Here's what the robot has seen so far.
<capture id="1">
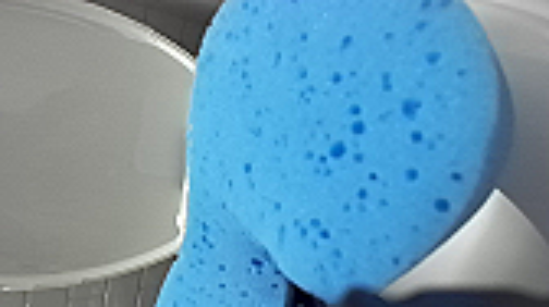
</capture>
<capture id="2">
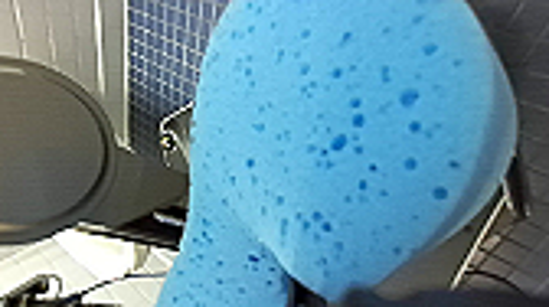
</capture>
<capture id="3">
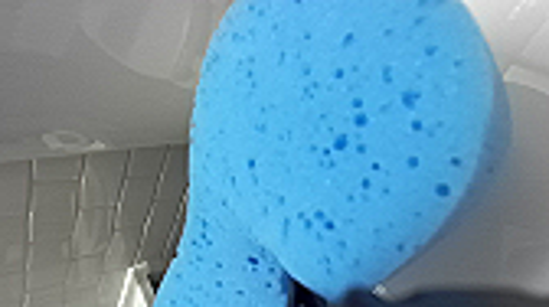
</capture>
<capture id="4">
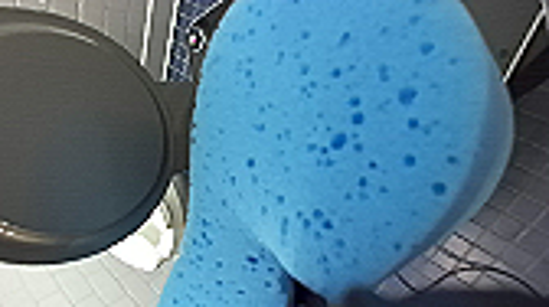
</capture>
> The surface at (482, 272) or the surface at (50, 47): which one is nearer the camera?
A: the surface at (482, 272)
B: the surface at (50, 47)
B
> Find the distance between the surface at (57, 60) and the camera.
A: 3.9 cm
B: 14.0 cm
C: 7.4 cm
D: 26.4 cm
B
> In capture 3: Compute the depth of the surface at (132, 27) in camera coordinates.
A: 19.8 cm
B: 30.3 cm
B
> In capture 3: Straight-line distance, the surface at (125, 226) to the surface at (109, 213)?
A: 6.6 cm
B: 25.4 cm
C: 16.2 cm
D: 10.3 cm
A
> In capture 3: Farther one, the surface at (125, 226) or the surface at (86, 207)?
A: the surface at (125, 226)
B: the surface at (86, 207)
A
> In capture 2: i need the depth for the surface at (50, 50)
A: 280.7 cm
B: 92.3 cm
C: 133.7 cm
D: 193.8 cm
B
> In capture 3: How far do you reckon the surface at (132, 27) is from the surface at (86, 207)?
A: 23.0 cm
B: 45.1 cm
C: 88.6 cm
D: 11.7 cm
B
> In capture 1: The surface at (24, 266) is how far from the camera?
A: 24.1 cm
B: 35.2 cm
B
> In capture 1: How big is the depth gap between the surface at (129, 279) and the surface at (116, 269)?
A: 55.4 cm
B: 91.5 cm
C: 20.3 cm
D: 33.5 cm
D
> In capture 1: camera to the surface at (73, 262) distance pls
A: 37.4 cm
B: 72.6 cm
A
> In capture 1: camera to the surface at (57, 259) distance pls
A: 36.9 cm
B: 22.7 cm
A
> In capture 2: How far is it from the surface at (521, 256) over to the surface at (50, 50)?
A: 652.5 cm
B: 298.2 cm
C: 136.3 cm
C
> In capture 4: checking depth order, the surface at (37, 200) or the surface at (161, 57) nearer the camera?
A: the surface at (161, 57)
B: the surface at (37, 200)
B
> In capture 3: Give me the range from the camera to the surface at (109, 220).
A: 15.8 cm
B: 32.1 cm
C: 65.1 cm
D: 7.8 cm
C
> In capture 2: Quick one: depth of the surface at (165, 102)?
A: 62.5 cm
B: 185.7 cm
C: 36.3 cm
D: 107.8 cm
D
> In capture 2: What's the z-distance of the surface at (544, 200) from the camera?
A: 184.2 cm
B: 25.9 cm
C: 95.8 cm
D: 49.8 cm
D
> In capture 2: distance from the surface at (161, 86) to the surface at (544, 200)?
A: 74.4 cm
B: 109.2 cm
B
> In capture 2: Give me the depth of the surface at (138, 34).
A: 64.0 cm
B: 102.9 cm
B
